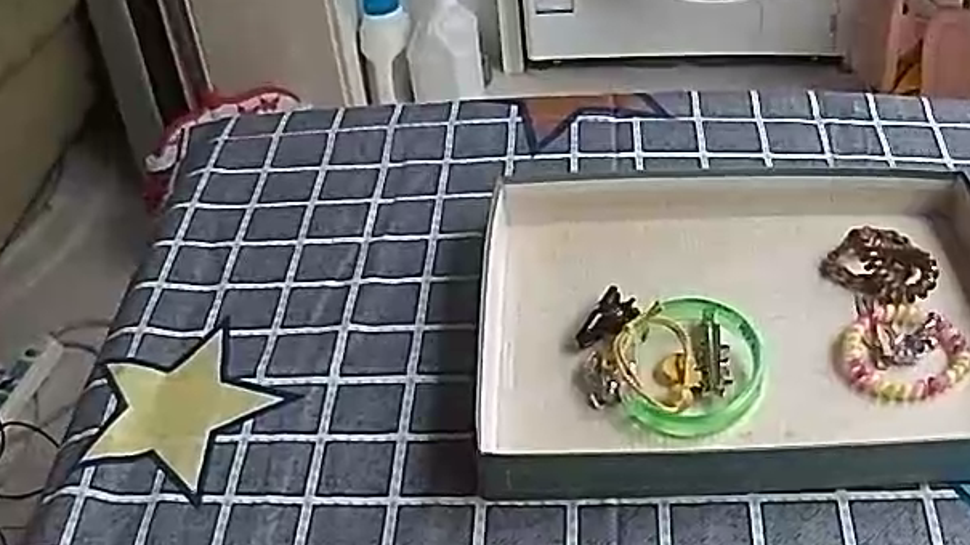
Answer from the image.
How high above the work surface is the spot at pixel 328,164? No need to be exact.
0 in

